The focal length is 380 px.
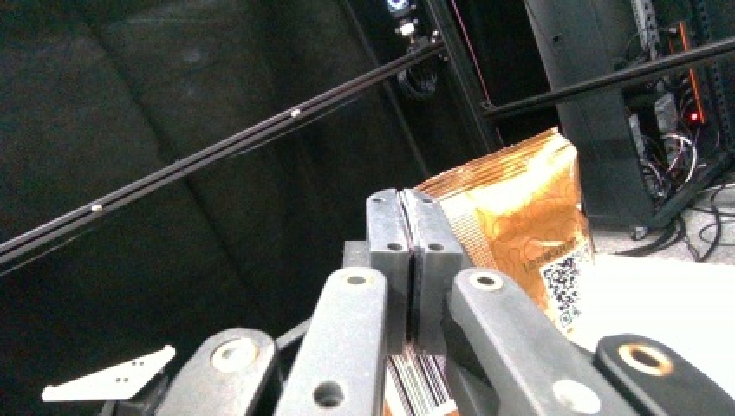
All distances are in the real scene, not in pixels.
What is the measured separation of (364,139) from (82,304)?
952mm

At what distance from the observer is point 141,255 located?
101.8 centimetres

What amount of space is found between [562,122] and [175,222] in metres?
1.32

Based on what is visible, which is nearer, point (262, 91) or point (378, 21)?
point (262, 91)

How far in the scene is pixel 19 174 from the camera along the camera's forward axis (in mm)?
908

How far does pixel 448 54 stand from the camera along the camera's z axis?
4.477 ft

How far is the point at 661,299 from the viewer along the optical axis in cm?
41.8

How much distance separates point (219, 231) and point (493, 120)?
104.0 cm

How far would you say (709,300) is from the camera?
388 millimetres

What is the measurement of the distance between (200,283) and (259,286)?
0.17 m

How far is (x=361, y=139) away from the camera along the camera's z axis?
1.33 metres

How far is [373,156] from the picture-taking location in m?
1.36

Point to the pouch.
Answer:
(520, 229)

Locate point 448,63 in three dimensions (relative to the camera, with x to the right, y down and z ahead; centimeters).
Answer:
(30.0, -53.3, 138.8)

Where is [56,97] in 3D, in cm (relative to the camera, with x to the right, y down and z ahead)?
(-78.0, -27.6, 94.0)

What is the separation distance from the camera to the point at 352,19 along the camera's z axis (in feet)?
4.26

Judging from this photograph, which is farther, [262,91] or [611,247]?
[611,247]

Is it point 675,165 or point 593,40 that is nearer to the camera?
point 593,40
